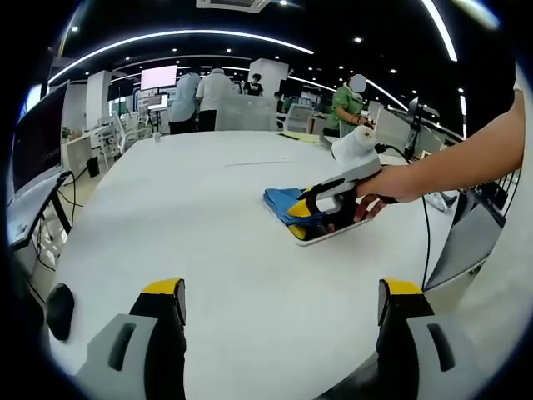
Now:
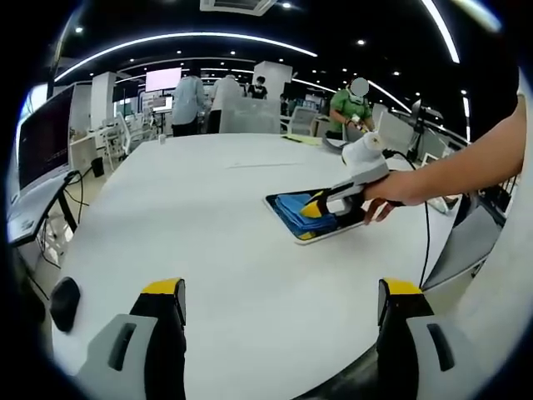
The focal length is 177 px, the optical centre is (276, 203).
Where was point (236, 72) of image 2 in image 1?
[231, 70]
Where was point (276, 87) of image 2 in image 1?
[271, 85]
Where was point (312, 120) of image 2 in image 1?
[308, 117]
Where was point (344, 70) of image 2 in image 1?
[340, 68]
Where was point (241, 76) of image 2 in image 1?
[237, 73]
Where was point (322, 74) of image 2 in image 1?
[318, 72]
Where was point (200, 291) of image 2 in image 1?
[196, 295]
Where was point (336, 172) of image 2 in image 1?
[333, 169]
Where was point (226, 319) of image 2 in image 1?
[224, 324]
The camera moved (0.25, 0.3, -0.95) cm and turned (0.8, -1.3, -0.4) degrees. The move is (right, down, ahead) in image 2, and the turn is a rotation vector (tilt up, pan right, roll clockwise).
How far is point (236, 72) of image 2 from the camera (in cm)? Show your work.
Match in image 1: (231, 70)
Lens distortion: too large to triangulate
Depth by eye ≈ 495.6 cm
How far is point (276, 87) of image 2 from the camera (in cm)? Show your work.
Match in image 1: (271, 85)
Lens distortion: too large to triangulate
Depth by eye ≈ 515.2 cm
